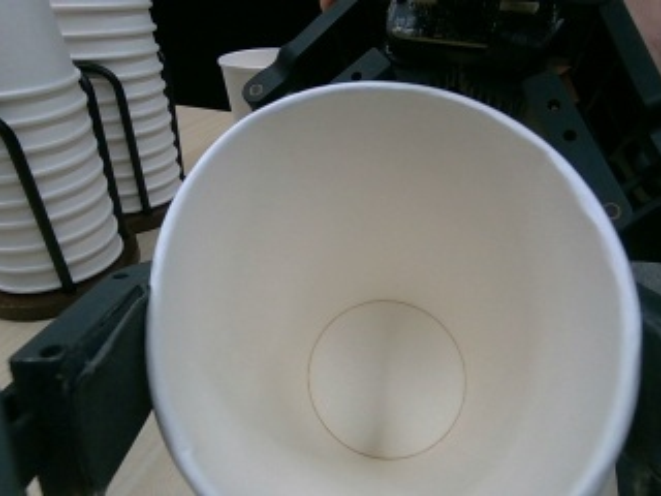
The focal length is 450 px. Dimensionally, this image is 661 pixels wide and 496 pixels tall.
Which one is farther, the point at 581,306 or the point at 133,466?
the point at 133,466

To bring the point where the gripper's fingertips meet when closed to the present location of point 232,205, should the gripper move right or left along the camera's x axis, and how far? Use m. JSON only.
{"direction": "left", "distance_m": 0.027}

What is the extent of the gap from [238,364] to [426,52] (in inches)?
4.31

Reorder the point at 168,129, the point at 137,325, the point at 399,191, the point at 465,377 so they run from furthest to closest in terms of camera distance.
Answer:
1. the point at 168,129
2. the point at 465,377
3. the point at 399,191
4. the point at 137,325

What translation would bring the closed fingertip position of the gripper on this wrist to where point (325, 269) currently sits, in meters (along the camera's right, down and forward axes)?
(-0.009, -0.002, 0.008)

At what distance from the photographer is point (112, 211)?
292 millimetres

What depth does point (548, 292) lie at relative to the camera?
8.5 centimetres

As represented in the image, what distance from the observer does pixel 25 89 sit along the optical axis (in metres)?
0.217

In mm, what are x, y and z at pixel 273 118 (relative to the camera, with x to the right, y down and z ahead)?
(-11, -25, 85)

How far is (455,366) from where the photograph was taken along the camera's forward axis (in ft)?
0.409

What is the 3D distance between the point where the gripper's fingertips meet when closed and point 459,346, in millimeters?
36

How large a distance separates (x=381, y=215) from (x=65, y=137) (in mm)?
211

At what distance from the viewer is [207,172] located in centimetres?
8.1

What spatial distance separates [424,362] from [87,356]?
0.091 metres

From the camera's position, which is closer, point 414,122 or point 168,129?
point 414,122

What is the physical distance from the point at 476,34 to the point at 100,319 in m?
0.126

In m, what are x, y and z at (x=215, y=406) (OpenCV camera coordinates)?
(-0.021, 0.028, 0.080)

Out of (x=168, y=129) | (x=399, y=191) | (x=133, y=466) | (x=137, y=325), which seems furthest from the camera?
(x=168, y=129)

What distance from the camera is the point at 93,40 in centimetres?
27.4

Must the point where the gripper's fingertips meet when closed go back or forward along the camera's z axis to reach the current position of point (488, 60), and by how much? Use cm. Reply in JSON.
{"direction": "forward", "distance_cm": 2.3}

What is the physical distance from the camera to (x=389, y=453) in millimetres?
120

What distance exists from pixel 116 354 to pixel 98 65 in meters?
0.274

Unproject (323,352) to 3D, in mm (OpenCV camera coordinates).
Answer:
(-2, 32, 137)

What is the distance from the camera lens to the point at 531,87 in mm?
133

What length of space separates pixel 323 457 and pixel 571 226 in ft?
0.227

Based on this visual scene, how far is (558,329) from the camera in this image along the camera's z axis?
8.2cm
